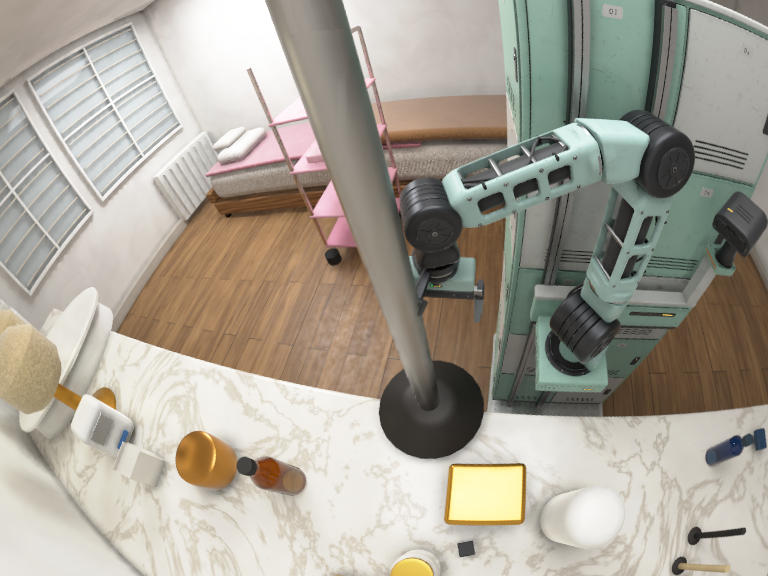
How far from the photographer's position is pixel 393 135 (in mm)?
2268

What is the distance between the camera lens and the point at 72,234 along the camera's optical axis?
210.5cm

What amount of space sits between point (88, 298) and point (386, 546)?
173.7 cm

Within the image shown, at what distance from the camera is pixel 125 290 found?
2814 mm

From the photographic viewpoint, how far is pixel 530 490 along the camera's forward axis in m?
0.59

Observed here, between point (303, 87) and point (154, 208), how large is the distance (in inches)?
156.03

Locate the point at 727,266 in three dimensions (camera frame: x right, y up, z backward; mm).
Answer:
(705, 44, -416)

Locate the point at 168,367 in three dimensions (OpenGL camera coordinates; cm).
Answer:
(-80.3, -29.6, -103.0)

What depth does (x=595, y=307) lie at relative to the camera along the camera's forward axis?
0.54m

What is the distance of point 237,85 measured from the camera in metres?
3.00

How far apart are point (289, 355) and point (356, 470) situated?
57.11 inches

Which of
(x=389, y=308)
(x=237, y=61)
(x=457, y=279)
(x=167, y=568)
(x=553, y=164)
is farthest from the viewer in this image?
(x=237, y=61)

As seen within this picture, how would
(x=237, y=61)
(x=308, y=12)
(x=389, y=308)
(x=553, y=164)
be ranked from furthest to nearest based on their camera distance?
1. (x=237, y=61)
2. (x=389, y=308)
3. (x=553, y=164)
4. (x=308, y=12)

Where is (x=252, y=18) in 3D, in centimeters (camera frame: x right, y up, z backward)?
(-130.5, 267.5, -233.7)

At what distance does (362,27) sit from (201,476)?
330.1 cm

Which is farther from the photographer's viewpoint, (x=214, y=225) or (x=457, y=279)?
(x=214, y=225)

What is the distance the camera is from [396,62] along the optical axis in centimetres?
257.5

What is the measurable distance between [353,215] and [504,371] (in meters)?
1.06

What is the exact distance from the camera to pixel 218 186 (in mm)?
3024

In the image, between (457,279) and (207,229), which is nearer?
(457,279)

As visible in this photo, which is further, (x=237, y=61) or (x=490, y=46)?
(x=237, y=61)

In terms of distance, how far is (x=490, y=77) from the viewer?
2.48 metres

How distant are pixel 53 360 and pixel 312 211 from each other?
1.73 metres
